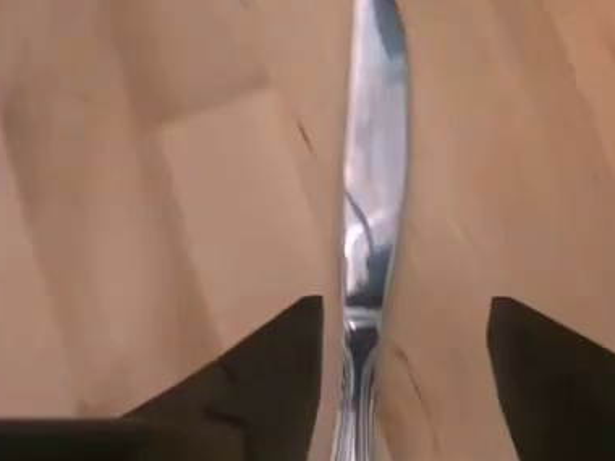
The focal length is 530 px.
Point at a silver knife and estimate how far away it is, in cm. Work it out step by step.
Location: (366, 177)
Edge pixels: (343, 245), (395, 248)
Size in the image = √((395 − 343)² + (248 − 245)²) = 52 px
True size ≈ 1.6 cm
Depth = focal length × true size ÷ size in the image = 530 × 1.6 ÷ 52 = 16.3 cm
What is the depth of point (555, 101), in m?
0.164
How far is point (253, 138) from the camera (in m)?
0.171
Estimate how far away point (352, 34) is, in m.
0.171
